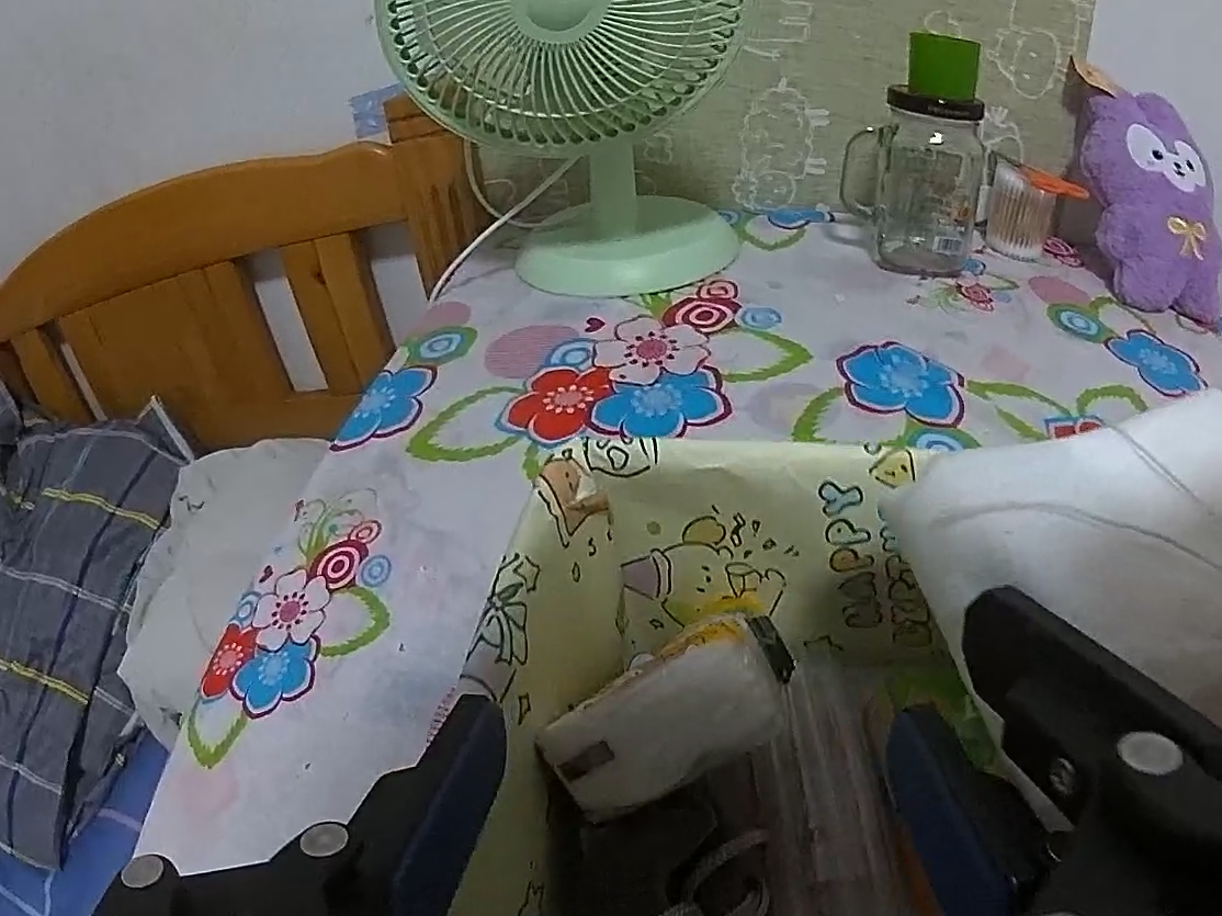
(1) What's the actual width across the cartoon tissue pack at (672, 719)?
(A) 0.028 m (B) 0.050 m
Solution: (A)
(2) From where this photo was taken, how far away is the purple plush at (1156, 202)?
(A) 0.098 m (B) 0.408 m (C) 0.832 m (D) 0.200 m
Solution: (B)
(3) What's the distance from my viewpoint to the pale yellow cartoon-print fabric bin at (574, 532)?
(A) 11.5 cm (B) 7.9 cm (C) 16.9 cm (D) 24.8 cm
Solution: (C)
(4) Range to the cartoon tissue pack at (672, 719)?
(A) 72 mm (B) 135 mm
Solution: (B)
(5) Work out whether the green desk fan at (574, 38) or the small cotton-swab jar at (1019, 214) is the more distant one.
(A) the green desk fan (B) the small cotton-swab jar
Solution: (B)
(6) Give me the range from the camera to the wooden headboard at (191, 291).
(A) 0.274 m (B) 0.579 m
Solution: (B)
